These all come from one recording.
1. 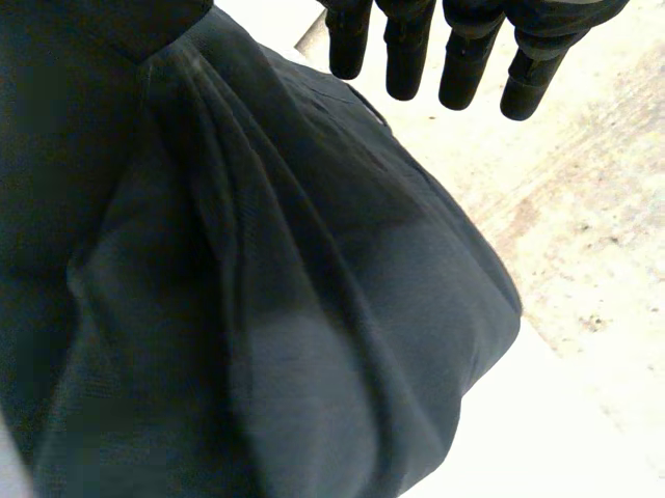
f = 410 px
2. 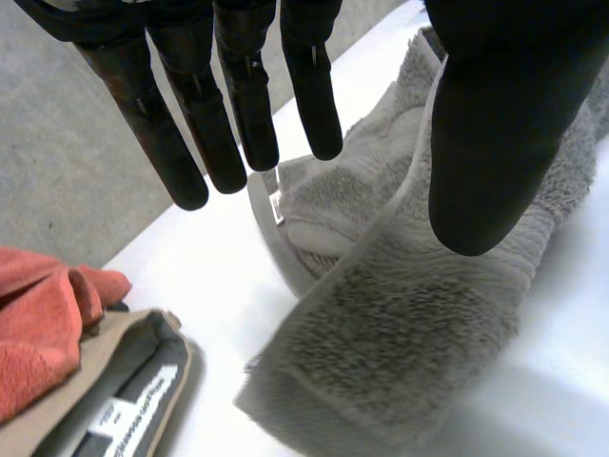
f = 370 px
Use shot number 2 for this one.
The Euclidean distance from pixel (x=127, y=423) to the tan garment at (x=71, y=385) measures 0.04 m.
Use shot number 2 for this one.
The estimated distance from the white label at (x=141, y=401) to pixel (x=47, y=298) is 0.15 m.
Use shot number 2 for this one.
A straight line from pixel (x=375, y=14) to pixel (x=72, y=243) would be 0.79 m long.
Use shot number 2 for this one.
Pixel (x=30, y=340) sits 0.28 m from the camera.
